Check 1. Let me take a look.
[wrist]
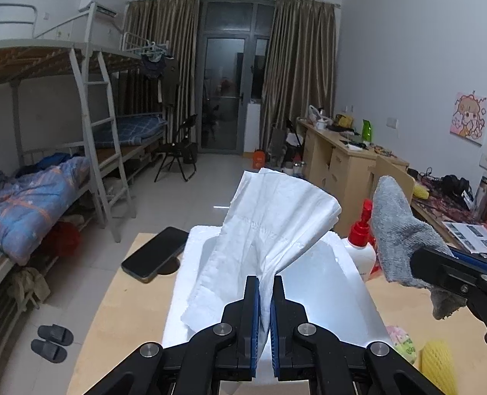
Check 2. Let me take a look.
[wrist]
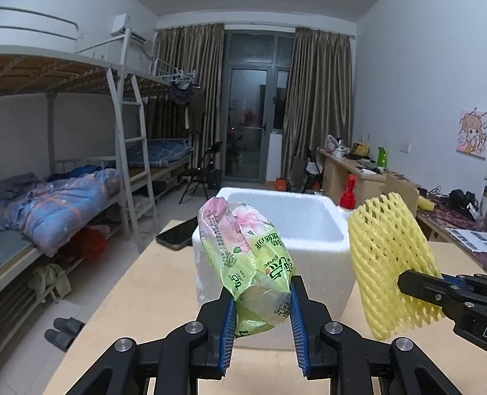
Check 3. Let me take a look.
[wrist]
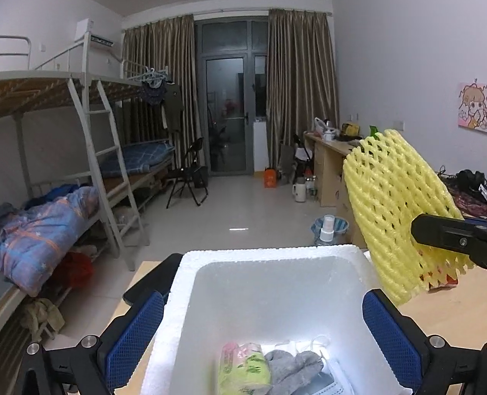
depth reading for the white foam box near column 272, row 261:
21 cm
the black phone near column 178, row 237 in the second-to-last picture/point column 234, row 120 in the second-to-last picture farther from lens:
point column 234, row 120 in the second-to-last picture
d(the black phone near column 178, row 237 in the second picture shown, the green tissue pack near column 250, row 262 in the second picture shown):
45 cm
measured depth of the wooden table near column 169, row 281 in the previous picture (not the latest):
39 cm
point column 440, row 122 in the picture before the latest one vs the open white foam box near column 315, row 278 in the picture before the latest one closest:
the open white foam box near column 315, row 278 in the picture before the latest one
